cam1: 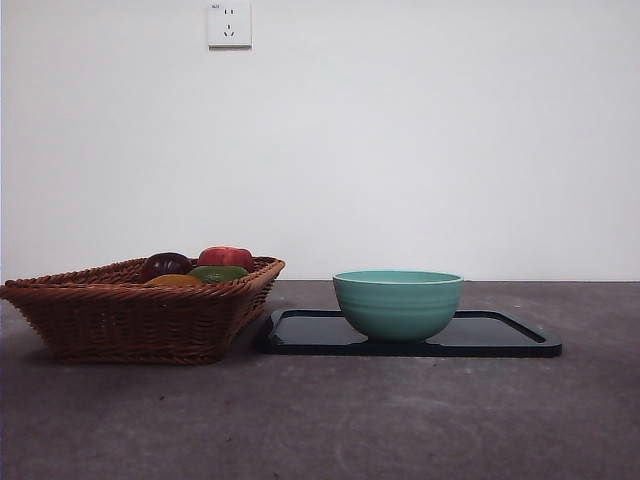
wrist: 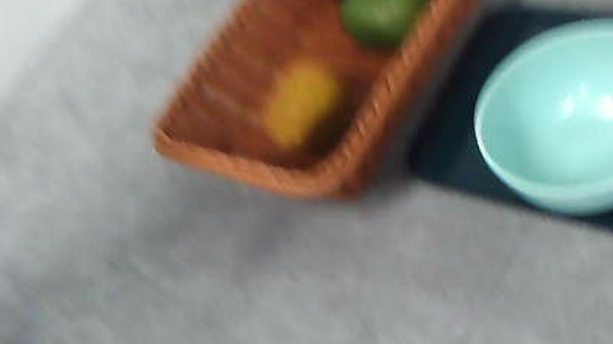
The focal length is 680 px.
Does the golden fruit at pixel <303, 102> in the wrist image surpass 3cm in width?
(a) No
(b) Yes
b
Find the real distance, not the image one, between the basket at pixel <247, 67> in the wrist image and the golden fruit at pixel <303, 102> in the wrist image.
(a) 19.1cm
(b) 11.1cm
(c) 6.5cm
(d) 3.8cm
b
